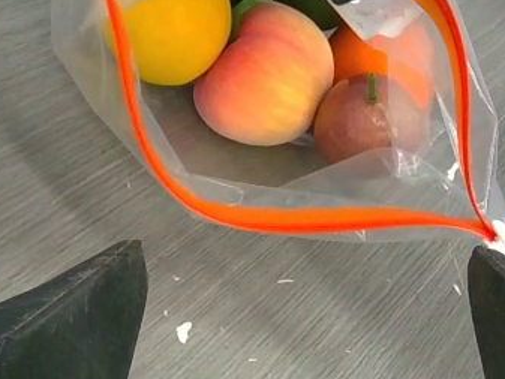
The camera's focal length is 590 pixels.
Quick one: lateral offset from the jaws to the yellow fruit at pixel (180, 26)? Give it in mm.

Should be 62 mm left.

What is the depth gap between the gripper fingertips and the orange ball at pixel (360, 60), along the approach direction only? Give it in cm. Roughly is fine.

19 cm in the pointing direction.

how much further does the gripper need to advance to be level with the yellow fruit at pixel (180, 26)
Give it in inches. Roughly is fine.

Looks like 6 in.

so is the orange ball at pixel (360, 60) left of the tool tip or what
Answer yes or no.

No

